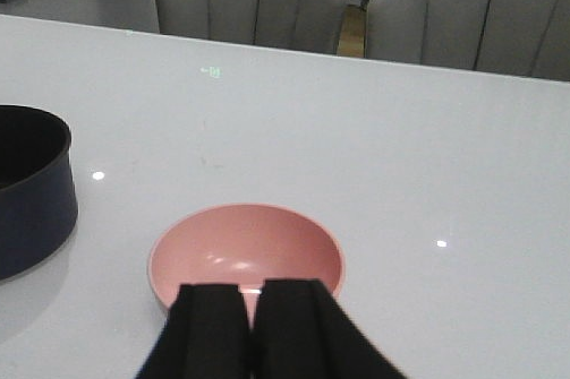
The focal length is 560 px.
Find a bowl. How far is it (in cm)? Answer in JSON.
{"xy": [237, 243], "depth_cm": 43.8}
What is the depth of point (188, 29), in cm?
142.6
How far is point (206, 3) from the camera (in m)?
1.425
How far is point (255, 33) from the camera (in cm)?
144.9
